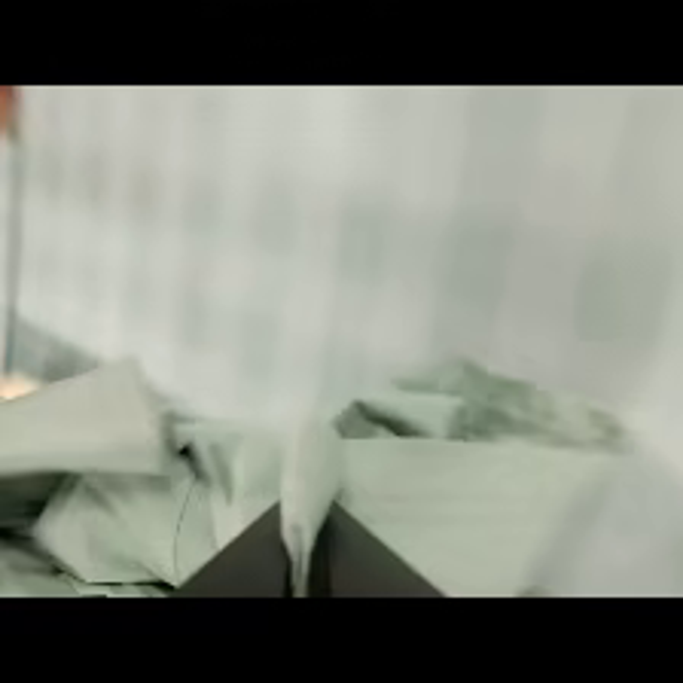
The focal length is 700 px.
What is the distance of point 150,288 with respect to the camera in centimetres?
60.4

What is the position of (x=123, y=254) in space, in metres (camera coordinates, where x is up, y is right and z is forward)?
(0.112, -0.156, 0.628)

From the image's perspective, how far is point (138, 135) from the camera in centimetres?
59.9

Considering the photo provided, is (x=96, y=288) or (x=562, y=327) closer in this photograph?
(x=562, y=327)

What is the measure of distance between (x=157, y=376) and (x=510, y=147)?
0.359 meters

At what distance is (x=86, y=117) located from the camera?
64.4cm

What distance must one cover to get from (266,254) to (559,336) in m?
0.222

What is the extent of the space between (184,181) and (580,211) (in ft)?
1.071

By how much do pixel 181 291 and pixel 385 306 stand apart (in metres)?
0.209

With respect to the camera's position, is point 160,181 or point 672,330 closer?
point 672,330

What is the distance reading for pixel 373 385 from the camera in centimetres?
44.2

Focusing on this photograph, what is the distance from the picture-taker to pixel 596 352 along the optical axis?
1.139 feet

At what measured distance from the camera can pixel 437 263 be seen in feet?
1.322

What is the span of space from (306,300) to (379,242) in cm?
7.3

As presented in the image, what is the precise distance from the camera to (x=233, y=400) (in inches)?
21.35

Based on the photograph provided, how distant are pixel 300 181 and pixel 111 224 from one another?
241 millimetres

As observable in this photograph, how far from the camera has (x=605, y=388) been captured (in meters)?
0.346

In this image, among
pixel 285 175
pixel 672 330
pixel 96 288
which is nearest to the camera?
pixel 672 330

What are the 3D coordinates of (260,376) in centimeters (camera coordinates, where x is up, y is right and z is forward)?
(0.2, -2.7, 52.0)

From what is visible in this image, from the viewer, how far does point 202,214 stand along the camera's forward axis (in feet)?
1.792

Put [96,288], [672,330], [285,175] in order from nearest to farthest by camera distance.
[672,330] → [285,175] → [96,288]

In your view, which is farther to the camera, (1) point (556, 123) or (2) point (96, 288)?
(2) point (96, 288)

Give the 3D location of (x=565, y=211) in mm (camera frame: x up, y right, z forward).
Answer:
(83, 132, 345)
